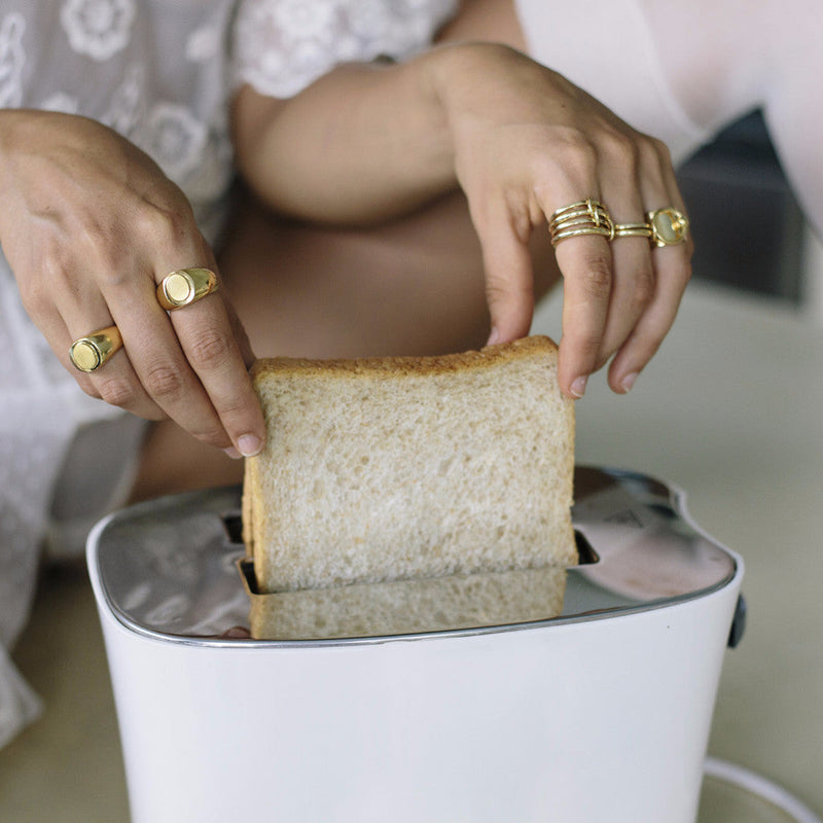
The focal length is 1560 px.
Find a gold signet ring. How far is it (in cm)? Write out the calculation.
Location: (185, 287)
Edges: (157, 298), (216, 275)
Apparent size = √((216 − 157)² + (298 − 275)²) = 63 px
Physical size ≈ 2.0 cm
Distance from the camera = focal length × physical size ÷ apparent size = 1560 × 2.0 ÷ 63 = 49.5 cm
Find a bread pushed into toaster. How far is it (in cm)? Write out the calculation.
Location: (409, 485)
Edges: (243, 525), (573, 448)
Apparent size = √((573 − 243)² + (525 − 448)²) = 339 px
Physical size ≈ 11.4 cm
Distance from the camera = focal length × physical size ÷ apparent size = 1560 × 11.4 ÷ 339 = 52.5 cm
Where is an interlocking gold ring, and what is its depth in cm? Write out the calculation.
Location: (580, 221)
Edges: (548, 225), (610, 217)
Apparent size = √((610 − 548)² + (225 − 217)²) = 63 px
Physical size ≈ 2.2 cm
Distance from the camera = focal length × physical size ÷ apparent size = 1560 × 2.2 ÷ 63 = 54.5 cm
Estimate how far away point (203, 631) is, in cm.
48.7
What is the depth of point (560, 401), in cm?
53.7
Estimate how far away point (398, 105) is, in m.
0.664
